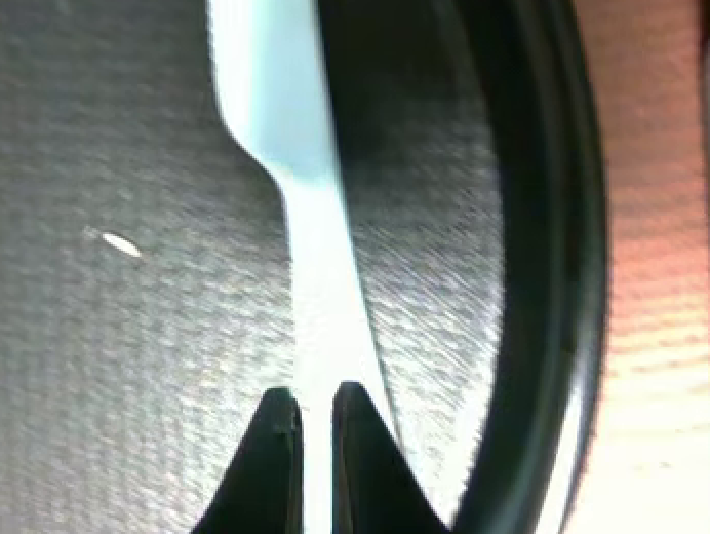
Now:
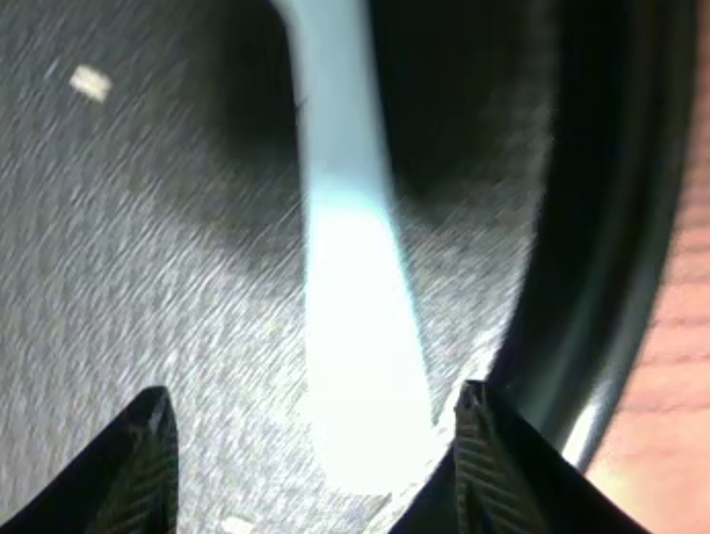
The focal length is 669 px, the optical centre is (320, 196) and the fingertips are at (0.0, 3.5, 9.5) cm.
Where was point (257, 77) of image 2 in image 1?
[255, 233]
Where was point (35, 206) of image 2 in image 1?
[75, 344]
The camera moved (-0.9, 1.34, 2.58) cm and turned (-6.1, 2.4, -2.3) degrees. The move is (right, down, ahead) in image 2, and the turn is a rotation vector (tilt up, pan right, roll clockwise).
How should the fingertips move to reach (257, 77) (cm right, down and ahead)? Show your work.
Same point in image 1: (255, 233)
Lens distortion: small
Without the rotation = (255, 233) rotated by (6.1, -2.4, 2.3) degrees = (227, 159)
Parallax in y = 159 - 77 = 82 px
Pixels from centre = 159 - 196 = -37 px
Depth = (focal length * move down - pixels from centre * move ahead) / parallax = (669 * 1.34 - (-37) * 2.58) / 82 = (896.46 - (-95.46)) / 82 = 991.92 / 82 = 12.1 cm
Right of the camera = (x - centre x) * depth / focal length = (257 - 320) * 12.1 / 669 = -1.1 cm
Down from the camera = (y - centre y) * depth / focal length = (77 - 196) * 12.1 / 669 = -2.2 cm
From the fingertips = (right, down, depth) - fingertips = (-1.1, -2.2, 12.1) - (0.0, 3.5, 9.5) = (-1.1, -5.7, 2.6) cm
Between the fingers? no
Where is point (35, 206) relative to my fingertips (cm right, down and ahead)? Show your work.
Same point in image 1: (75, 344)
Lens distortion: small
Without the rotation = (75, 344) rotated by (6.1, -2.4, 2.3) degrees = (43, 262)
Parallax in y = 262 - 206 = 56 px
Pixels from centre = 262 - 196 = 66 px
Depth = (focal length * move down - pixels from centre * move ahead) / parallax = (669 * 1.34 - 66 * 2.58) / 56 = (896.46 - 170.28) / 56 = 726.18 / 56 = 13.0 cm
Right of the camera = (x - centre x) * depth / focal length = (35 - 320) * 13.0 / 669 = -5.5 cm
Down from the camera = (y - centre y) * depth / focal length = (206 - 196) * 13.0 / 669 = 0.2 cm
From the fingertips = (right, down, depth) - fingertips = (-5.5, 0.2, 13.0) - (0.0, 3.5, 9.5) = (-5.5, -3.3, 3.5) cm
Between the fingers? no
